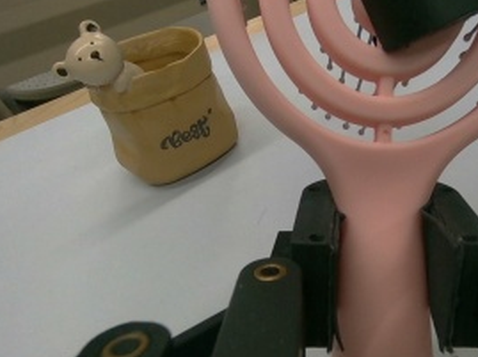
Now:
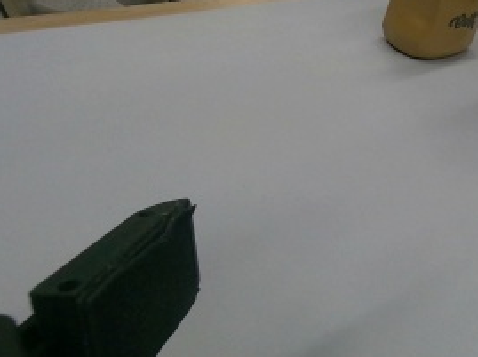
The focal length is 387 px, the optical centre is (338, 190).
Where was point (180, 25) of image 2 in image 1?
out of view
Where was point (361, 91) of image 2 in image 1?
[48, 271]
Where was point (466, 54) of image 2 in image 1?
[229, 156]
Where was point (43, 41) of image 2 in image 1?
out of view
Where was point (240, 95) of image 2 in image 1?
out of view
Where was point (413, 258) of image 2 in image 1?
out of view
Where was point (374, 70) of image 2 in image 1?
[90, 222]
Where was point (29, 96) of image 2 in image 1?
out of view
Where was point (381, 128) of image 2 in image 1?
[25, 347]
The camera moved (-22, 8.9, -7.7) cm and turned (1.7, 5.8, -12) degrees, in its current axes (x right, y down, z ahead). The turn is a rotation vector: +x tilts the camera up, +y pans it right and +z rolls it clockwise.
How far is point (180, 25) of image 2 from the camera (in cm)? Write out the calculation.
Match in image 1: out of view, so can't triangulate
Depth ≈ 34.3 cm
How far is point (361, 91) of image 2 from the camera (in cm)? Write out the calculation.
Match in image 1: (48, 271)
Lens distortion: small
Corrected for the turn = (48, 271) rotated by (-1.7, -5.8, 12) degrees = (-33, 218)
Disparity in x = -33 − 361 = -394 px
Pixels from centre = -33 − 338 = -371 px
Depth = (focal length × move right − pixels from centre × move ahead) ÷ disparity = (387 × (-22) − (-371) × (-7.7)) ÷ (-394) = (-8514 − 2856.7) ÷ (-394) = -11370.7 ÷ (-394) = 28.9 cm
